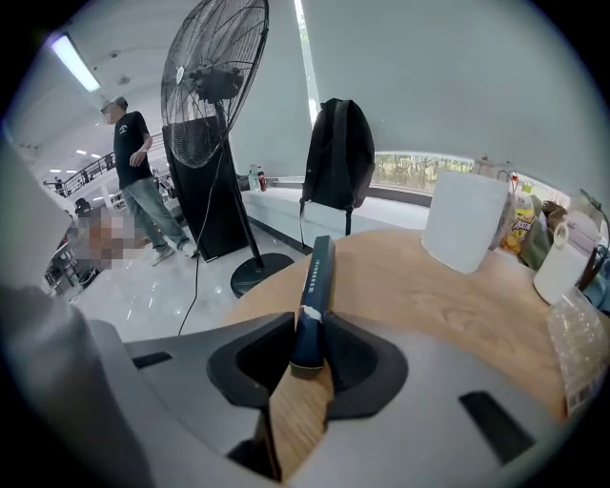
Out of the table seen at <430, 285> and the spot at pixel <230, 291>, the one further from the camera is the spot at pixel <230, 291>.
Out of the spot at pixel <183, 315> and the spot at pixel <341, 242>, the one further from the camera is the spot at pixel <183, 315>.
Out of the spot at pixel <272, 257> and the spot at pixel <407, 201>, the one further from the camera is the spot at pixel <272, 257>.
